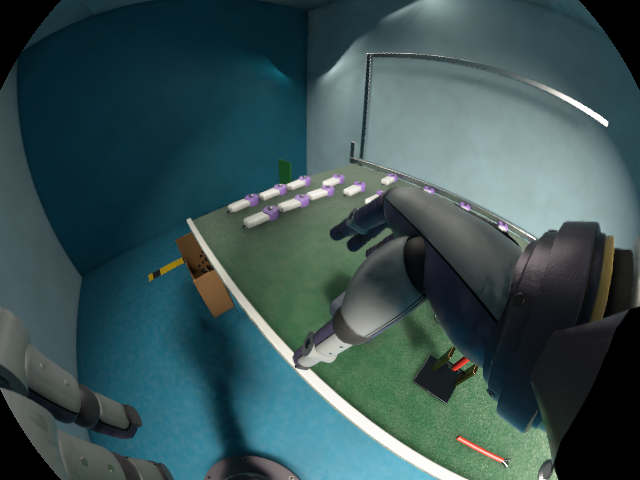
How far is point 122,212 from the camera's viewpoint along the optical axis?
164.1 centimetres

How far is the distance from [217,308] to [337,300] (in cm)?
117.1

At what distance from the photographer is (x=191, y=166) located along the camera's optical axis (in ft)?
6.811

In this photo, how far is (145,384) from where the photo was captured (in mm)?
821

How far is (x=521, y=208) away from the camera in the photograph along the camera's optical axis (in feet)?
4.439

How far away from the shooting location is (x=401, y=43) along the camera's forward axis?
55.93 inches

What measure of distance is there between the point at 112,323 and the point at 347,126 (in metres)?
3.346

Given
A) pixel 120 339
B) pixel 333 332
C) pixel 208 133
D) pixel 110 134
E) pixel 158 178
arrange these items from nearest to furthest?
pixel 333 332 → pixel 120 339 → pixel 110 134 → pixel 158 178 → pixel 208 133

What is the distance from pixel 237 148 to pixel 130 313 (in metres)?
2.213

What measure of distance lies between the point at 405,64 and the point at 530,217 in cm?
196.0

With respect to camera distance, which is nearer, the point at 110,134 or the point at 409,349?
the point at 409,349

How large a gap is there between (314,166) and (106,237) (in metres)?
3.122

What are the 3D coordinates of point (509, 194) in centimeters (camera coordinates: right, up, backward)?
(178.3, 42.8, -140.9)

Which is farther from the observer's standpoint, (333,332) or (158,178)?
(158,178)

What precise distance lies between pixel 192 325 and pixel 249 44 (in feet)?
9.855

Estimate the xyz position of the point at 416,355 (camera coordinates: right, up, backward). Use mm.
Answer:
(241, -289, -440)

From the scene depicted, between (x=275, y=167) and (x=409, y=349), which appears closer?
(x=409, y=349)

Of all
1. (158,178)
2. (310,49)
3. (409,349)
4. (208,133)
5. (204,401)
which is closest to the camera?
(409,349)

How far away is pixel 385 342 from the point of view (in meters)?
0.477

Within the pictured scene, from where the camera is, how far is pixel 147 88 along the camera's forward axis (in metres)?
1.244

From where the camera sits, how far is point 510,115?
3.565 feet

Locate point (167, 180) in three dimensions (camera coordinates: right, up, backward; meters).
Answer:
(-1.739, 0.679, -1.929)

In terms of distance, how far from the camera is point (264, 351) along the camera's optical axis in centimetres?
117.2
